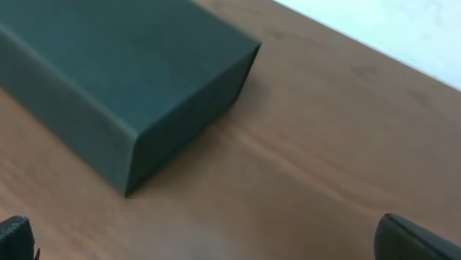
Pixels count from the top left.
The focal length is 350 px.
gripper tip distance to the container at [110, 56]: 0.215 meters
